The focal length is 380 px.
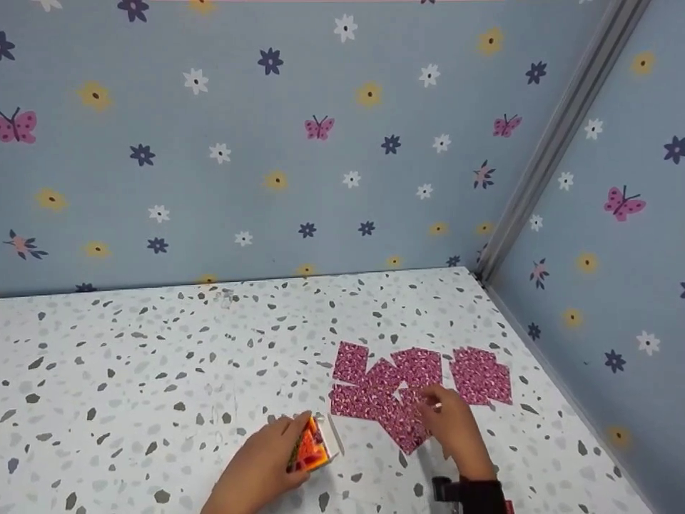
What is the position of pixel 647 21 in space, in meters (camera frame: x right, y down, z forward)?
(0.473, -0.366, 0.618)

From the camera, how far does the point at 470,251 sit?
957 millimetres

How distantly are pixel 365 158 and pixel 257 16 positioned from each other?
0.956ft

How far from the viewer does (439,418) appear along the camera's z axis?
0.52 meters

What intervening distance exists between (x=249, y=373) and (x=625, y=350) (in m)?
0.66

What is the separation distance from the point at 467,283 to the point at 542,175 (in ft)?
0.94

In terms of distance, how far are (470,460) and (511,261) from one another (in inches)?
22.91

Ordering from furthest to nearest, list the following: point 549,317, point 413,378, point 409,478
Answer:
point 549,317 → point 413,378 → point 409,478

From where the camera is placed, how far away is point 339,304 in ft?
2.65

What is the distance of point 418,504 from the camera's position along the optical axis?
0.53 metres

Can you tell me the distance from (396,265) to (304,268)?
0.744 ft

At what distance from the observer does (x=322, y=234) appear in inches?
31.49

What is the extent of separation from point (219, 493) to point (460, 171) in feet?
2.30

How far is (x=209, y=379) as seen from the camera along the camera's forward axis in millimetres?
625

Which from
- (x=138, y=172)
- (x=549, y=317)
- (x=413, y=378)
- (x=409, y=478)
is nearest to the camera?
(x=409, y=478)

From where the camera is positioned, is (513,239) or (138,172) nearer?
(138,172)

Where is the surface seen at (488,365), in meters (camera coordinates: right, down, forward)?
(0.282, 0.211, 0.744)

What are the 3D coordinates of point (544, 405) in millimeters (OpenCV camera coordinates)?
(362, 268, 697)

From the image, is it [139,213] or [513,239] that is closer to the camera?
[139,213]

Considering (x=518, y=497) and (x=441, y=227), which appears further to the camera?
(x=441, y=227)

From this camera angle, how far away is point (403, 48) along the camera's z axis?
0.62m

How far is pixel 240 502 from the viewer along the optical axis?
0.38 metres

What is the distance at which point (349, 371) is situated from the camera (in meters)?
0.68
